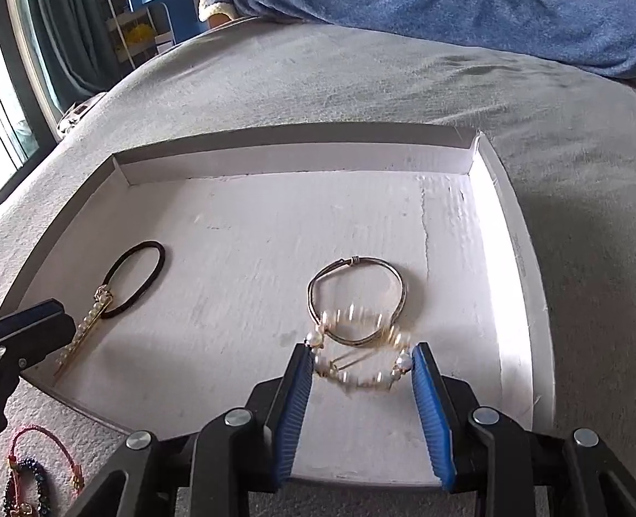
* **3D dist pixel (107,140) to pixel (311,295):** 15.5 in
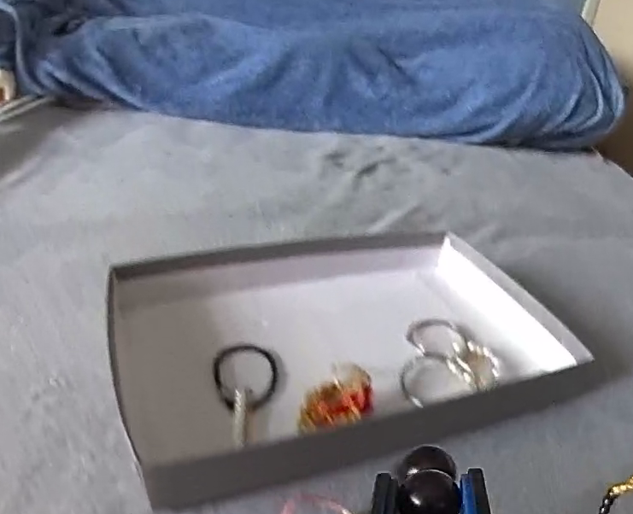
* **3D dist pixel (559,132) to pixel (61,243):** 38.0 in
